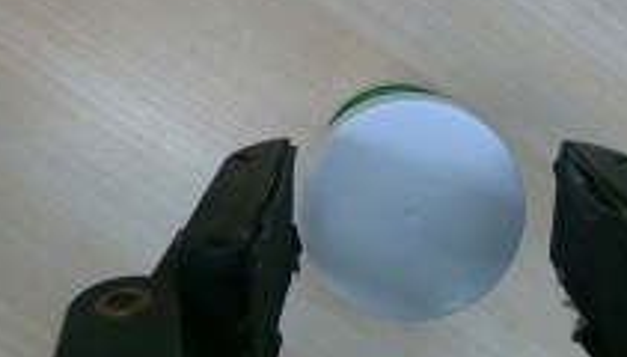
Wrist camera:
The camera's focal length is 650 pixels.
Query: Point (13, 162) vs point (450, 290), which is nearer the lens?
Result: point (450, 290)
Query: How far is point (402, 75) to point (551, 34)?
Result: 1.5 in
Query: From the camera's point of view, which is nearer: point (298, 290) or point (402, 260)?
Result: point (402, 260)
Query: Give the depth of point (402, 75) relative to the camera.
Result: 6.4 in
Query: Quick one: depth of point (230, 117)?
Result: 6.6 in
